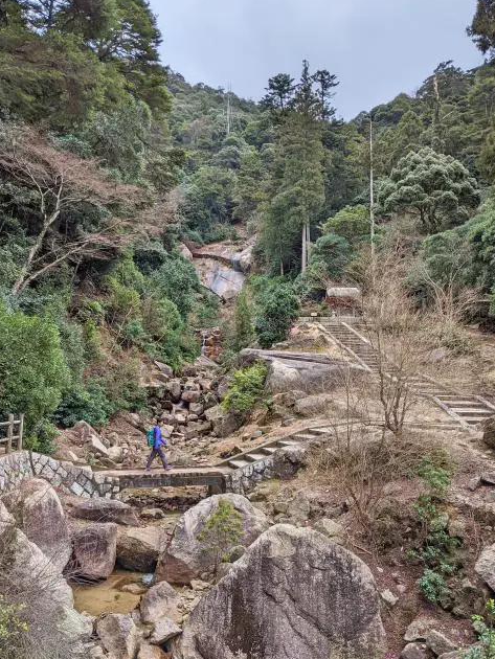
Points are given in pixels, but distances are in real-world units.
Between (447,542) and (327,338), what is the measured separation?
12168mm

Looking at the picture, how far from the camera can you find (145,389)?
63.0 feet

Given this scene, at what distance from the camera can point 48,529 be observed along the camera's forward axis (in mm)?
7907

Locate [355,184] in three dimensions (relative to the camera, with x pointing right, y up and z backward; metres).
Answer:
(8.29, 11.16, -36.65)

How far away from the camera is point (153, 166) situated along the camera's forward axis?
24.0 metres

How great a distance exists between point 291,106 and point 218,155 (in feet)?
56.0

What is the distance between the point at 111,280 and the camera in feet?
71.1

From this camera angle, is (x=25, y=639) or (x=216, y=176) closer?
(x=25, y=639)

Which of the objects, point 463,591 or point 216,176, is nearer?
point 463,591

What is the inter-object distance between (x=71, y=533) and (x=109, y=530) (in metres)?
0.66

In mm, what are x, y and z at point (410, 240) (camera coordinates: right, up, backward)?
(7149, 3925, -20898)

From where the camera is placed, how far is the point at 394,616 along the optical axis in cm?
700

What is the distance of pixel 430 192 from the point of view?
2304 cm

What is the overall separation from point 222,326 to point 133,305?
27.3ft

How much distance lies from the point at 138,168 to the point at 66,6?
615cm

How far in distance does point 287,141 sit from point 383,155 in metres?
7.09

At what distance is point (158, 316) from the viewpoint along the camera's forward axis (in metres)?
23.2

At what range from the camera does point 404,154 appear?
3232 centimetres

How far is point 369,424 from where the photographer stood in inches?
354

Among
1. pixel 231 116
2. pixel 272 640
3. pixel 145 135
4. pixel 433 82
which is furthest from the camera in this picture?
pixel 231 116

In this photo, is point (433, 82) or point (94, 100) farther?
point (433, 82)

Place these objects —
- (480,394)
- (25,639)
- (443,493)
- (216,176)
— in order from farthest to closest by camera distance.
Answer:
(216,176) → (480,394) → (443,493) → (25,639)

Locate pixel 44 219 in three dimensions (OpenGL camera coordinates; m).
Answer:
(-6.70, 3.64, -15.66)
